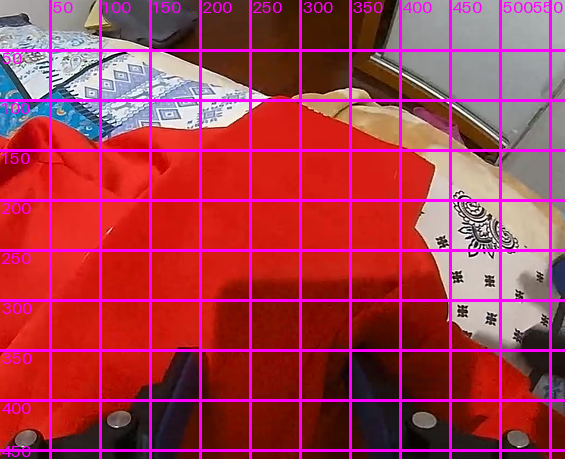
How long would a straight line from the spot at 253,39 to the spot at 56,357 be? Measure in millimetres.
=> Roughly 1262 millimetres.
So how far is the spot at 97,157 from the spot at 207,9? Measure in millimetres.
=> Roughly 1452 millimetres.
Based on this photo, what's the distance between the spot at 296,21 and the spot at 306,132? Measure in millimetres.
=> Roughly 1322 millimetres.
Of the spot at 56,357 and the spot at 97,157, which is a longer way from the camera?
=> The spot at 97,157.
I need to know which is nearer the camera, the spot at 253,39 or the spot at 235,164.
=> The spot at 235,164.
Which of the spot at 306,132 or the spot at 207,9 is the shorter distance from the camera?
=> The spot at 306,132.
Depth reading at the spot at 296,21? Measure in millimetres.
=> Roughly 1198 millimetres.
